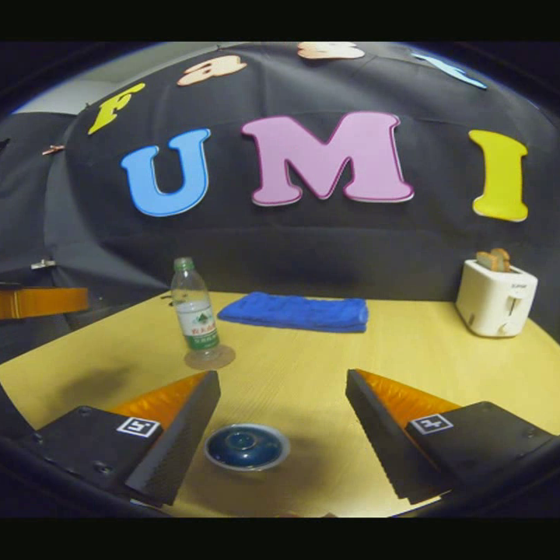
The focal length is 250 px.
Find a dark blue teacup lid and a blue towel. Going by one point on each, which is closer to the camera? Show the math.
Dark blue teacup lid: at (246, 446), depth: about 21.6 cm
Blue towel: at (291, 312), depth: about 59.6 cm
Compare the depths: 21.6 < 59.6
Answer: dark blue teacup lid
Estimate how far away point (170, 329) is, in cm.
57.1
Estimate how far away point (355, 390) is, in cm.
13.1
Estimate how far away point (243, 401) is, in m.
0.33
